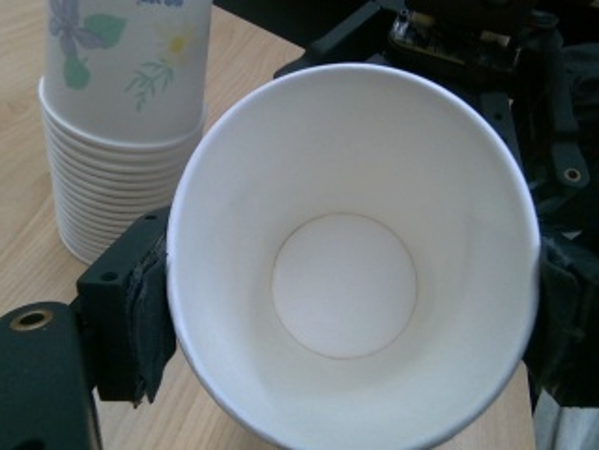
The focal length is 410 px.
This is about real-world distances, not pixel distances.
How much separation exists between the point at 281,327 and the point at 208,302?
41 millimetres

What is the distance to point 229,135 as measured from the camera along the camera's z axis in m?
0.087

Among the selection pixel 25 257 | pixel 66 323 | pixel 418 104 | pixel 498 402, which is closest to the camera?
pixel 66 323

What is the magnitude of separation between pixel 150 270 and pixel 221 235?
23 mm

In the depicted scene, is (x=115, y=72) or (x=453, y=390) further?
(x=115, y=72)

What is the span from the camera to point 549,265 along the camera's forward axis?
7.7cm

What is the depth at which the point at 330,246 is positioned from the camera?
0.133 metres

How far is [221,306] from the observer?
0.094 m

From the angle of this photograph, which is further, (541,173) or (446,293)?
(541,173)

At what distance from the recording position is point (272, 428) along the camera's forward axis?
0.074m

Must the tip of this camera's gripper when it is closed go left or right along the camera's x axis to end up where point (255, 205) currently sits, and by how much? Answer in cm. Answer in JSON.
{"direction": "left", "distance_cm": 1.9}

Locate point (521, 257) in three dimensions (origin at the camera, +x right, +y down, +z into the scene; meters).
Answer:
(0.045, 0.007, 0.083)

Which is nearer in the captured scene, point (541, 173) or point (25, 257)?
point (541, 173)

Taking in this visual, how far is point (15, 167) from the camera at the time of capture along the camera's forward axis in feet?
0.832

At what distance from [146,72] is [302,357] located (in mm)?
116

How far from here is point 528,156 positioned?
151 mm

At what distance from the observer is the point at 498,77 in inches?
6.09

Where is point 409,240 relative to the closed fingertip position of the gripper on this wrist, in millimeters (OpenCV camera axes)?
(26, 3, 11)

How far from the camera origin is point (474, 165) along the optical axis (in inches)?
3.46

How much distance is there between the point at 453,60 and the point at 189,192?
122mm

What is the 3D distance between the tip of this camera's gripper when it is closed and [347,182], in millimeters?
16

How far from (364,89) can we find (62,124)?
0.134m

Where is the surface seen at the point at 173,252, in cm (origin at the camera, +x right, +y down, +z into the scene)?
(-2.6, 0.6, 8.2)

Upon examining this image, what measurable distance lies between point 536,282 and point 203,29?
14.3 cm

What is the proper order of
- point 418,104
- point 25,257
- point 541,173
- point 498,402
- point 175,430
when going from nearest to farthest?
point 418,104
point 541,173
point 175,430
point 25,257
point 498,402

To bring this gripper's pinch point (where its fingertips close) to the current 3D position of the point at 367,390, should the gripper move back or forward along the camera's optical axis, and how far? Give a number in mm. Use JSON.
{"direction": "back", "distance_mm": 19}

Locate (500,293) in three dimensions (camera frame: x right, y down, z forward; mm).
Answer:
(42, 14, 86)
